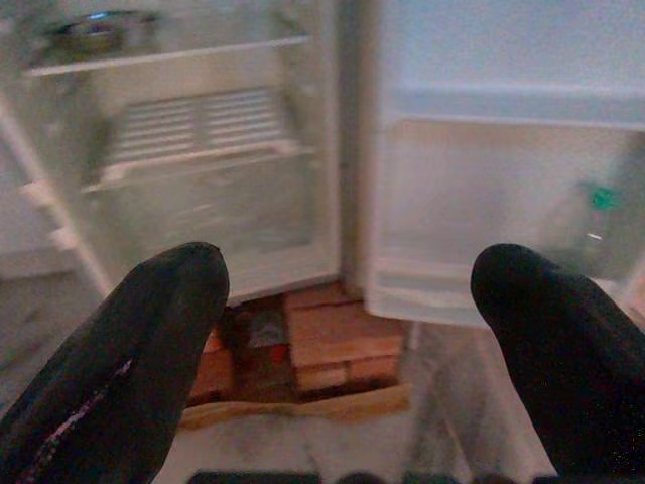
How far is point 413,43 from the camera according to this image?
449 millimetres

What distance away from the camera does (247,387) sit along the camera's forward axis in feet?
2.766

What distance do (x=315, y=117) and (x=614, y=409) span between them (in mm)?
616

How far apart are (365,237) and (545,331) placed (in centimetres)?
49.3

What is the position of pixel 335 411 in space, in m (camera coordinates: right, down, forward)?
(0.019, 0.335, 0.816)

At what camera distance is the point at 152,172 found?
640 mm

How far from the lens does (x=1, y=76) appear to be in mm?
477

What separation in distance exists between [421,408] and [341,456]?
0.190 m

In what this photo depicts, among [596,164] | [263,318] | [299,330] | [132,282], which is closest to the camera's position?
[132,282]

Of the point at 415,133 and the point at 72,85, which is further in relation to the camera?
the point at 72,85

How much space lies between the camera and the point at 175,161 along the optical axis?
0.644m

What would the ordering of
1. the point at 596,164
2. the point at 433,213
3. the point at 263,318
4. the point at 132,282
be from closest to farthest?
1. the point at 132,282
2. the point at 596,164
3. the point at 433,213
4. the point at 263,318

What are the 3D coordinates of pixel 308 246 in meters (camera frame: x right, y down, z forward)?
(-0.034, 0.006, 0.844)

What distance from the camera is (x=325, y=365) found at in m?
0.771

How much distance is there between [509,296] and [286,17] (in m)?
0.659

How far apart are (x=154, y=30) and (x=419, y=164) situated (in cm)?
41.9

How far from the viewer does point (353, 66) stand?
45.3cm

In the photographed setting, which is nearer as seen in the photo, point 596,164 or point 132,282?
point 132,282

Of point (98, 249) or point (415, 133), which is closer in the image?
point (415, 133)

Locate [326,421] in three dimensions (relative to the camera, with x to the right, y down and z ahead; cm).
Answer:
(0.1, 35.9, 82.4)

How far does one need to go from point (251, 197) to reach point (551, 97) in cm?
49.8

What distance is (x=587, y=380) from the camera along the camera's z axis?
66 millimetres

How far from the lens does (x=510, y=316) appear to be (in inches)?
3.51
